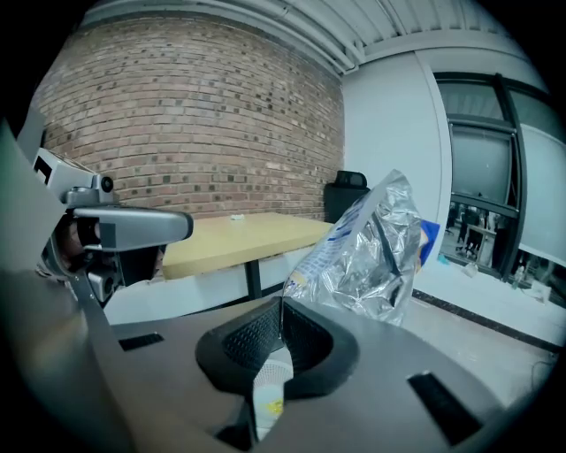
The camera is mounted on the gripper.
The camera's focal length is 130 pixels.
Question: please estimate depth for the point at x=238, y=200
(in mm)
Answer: I'd estimate 845mm.

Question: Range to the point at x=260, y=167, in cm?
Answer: Its depth is about 87.6cm.

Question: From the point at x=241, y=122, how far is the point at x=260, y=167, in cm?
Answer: They're about 33.3cm apart.

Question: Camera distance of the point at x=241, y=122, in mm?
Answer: Around 710mm.

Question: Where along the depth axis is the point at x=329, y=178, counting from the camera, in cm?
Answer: 133.4cm or so.

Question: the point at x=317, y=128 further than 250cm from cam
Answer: No.

